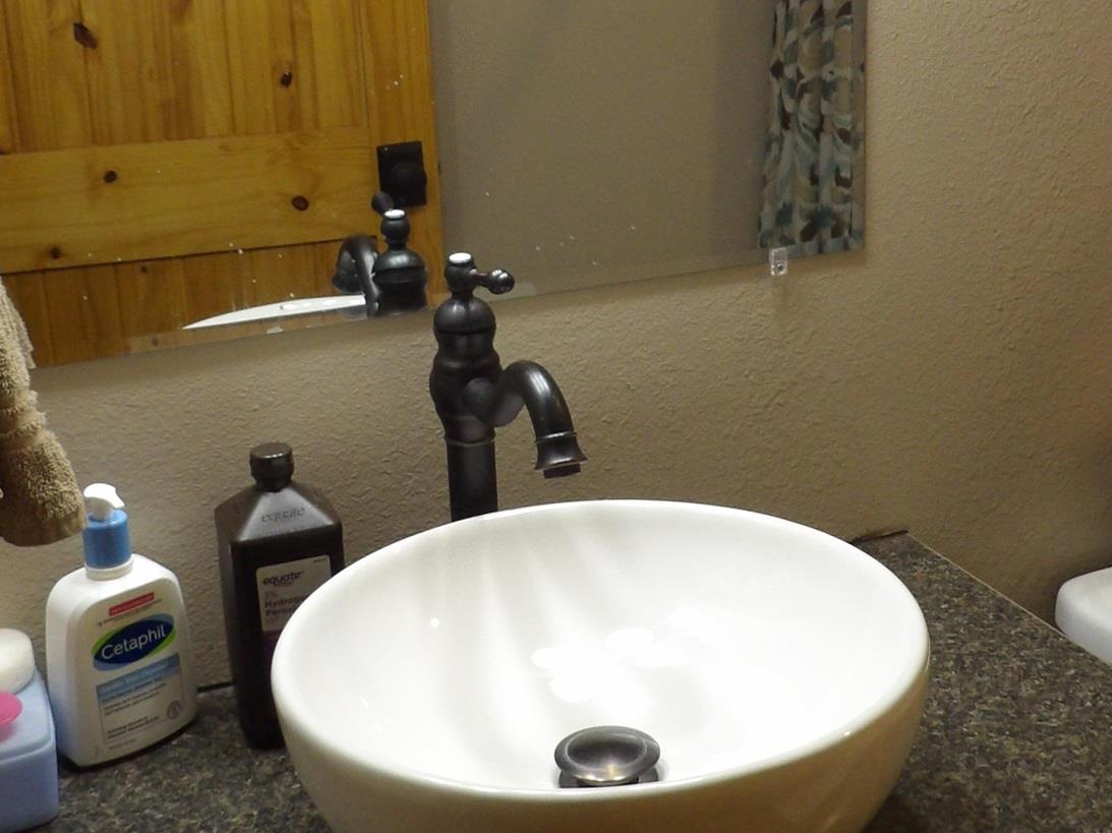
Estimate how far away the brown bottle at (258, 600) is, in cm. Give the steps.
Endpoints: (254, 448), (281, 747)
Physical size ~ 21.5 cm
Size in the image = sqrt((281 - 254)**2 + (747 - 448)**2) = 300 px
Focal length ~ 1630 px
Distance = focal length * physical size / size in the image = 1630 * 21.5 / 300 = 116.8 cm
